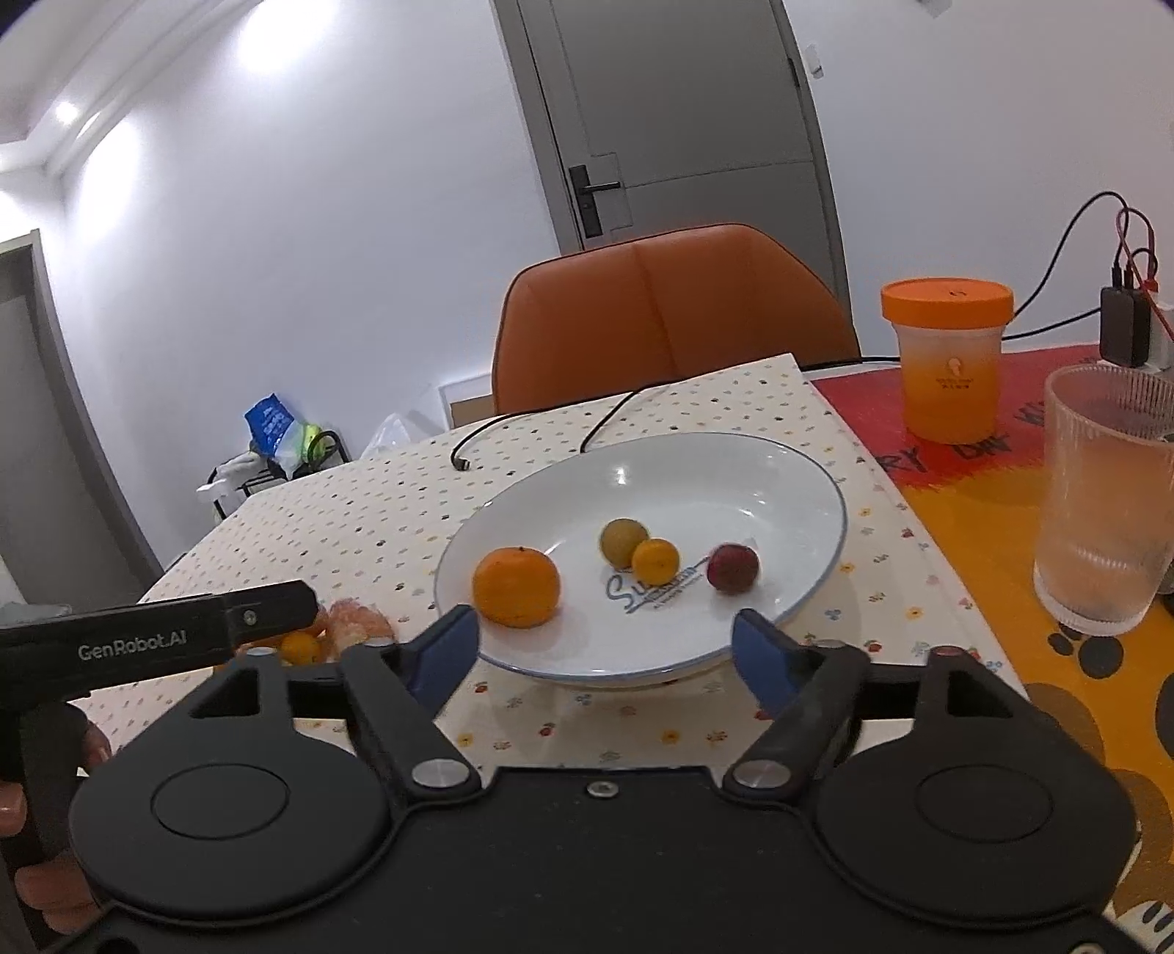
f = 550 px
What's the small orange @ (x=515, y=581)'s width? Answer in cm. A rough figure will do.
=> 4cm
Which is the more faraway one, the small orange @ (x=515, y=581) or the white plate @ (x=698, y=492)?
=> the white plate
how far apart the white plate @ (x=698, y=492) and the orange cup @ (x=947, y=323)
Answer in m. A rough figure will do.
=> 0.20m
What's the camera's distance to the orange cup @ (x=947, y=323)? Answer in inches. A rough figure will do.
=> 11in
